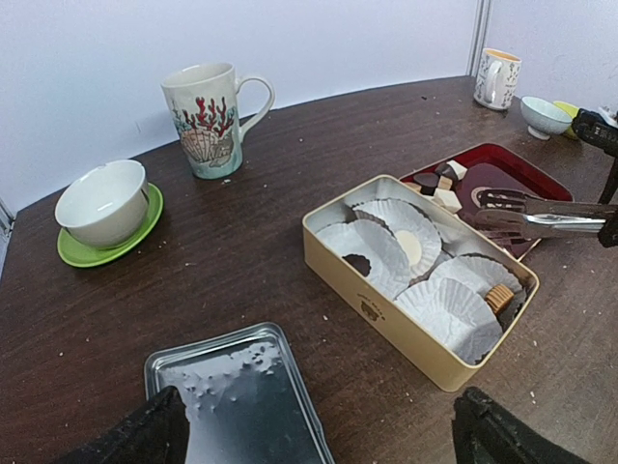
Relative to the patterned mug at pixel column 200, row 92, is a leftward gripper move in the camera view a move away from or toward it?

toward

Could the gripper sweep through the whole right half of the photo and hit the part of the green saucer at pixel column 75, row 253?

no

If a hand at the photo's centre retreats from the green saucer at pixel column 75, row 253, does it go right or left?

right

